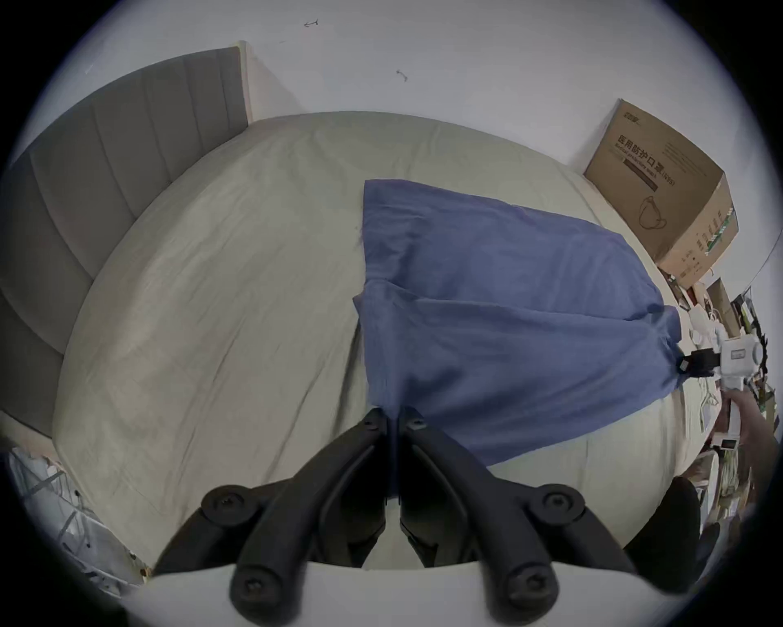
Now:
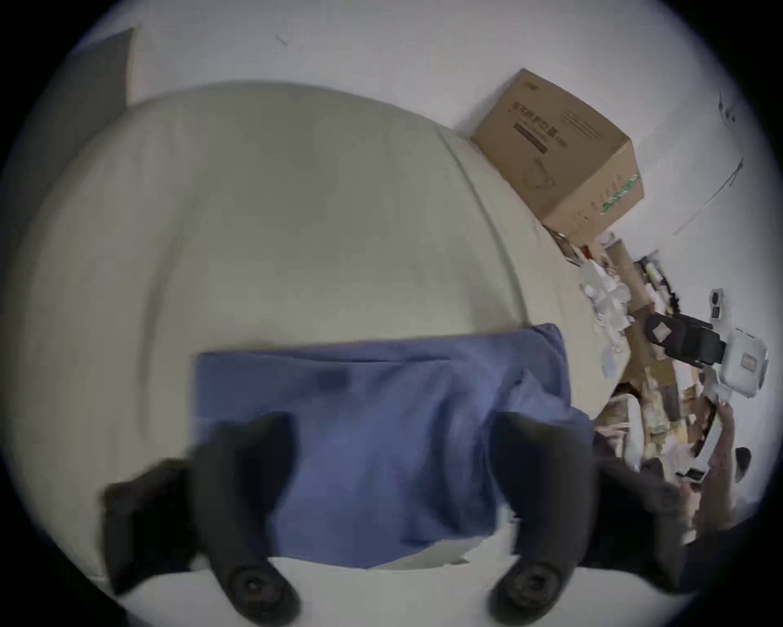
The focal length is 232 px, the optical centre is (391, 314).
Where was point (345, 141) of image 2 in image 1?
[499, 180]
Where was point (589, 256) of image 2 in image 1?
[694, 299]
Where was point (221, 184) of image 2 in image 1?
[407, 209]
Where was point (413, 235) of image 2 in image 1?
[583, 283]
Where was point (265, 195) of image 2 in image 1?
[457, 228]
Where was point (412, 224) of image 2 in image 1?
[580, 272]
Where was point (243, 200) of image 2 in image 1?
[438, 230]
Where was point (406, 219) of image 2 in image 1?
[574, 267]
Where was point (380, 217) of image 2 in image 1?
[556, 263]
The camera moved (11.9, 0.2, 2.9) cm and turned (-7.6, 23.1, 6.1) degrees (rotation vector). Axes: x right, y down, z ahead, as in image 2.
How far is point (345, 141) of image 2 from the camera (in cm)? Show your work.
Match in image 1: (499, 180)
Lens distortion: too large to triangulate
Estimated depth ≈ 37.6 cm
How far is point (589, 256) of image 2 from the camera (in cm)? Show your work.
Match in image 1: (694, 299)
Lens distortion: too large to triangulate
Estimated depth ≈ 90.7 cm
